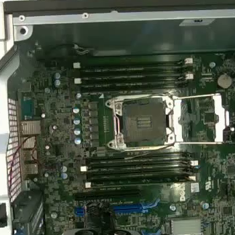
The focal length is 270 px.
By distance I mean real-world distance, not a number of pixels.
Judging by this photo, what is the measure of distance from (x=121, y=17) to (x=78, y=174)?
21.5 cm

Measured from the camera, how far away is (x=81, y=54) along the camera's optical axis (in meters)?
0.34

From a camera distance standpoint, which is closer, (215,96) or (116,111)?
(215,96)

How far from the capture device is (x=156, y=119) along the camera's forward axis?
1.207ft

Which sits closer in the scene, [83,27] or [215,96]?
[83,27]

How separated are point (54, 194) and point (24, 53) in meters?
0.20

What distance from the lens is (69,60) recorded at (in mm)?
352

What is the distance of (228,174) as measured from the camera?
1.257 ft

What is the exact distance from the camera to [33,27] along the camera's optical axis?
21.0 cm

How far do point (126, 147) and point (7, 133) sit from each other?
0.18 meters

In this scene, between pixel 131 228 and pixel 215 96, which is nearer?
pixel 215 96

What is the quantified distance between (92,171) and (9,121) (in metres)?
0.16

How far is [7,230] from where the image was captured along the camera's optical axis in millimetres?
198

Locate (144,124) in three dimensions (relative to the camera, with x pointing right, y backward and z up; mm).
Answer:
(35, -366, -10)

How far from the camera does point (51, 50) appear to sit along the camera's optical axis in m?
0.30

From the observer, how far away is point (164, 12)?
220 millimetres

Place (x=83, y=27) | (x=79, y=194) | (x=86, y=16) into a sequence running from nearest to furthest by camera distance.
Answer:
(x=86, y=16) → (x=83, y=27) → (x=79, y=194)

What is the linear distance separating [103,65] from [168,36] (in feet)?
0.32

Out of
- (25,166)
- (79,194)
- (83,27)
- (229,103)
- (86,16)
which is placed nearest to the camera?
(86,16)

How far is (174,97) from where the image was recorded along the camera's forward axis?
0.37 meters

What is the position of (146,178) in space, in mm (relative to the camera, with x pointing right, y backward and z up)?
(40, -364, -83)

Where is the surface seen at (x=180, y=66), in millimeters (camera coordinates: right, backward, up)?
(84, -372, 68)

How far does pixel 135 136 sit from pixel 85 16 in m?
0.19
